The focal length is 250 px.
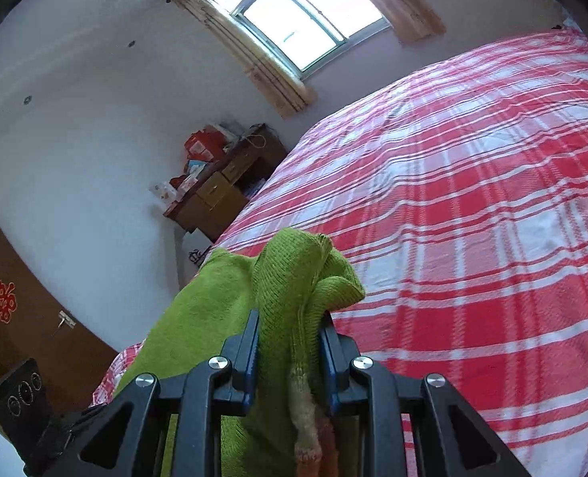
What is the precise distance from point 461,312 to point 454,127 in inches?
12.13

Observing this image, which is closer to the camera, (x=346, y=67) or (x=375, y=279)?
(x=375, y=279)

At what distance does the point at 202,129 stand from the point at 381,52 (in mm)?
1864

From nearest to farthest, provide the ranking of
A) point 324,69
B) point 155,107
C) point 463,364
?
point 463,364, point 324,69, point 155,107

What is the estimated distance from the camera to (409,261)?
0.194 m

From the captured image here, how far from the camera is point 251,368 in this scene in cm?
7.7

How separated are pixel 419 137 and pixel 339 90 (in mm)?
1703

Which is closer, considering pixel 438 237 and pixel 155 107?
pixel 438 237

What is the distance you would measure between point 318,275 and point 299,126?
2208 millimetres

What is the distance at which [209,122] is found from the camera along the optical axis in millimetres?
2100

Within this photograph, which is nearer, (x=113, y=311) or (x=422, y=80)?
(x=422, y=80)

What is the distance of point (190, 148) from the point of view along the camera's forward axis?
205.0 cm

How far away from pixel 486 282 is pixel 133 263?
79.97 inches

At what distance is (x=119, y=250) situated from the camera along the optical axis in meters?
1.548

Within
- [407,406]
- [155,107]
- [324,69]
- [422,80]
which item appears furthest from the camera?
[155,107]

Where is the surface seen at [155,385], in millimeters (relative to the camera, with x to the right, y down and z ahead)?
(-45, 48, 60)

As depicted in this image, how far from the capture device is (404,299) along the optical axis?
17.1cm

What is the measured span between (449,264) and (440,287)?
2.2 cm

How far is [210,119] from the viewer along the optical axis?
2299 mm

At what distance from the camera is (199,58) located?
5.874 ft

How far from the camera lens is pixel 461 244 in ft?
0.545

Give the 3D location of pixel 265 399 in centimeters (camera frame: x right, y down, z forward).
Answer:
(-1.2, 6.9, 8.8)

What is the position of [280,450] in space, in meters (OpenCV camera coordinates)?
(-0.006, 0.098, 0.082)
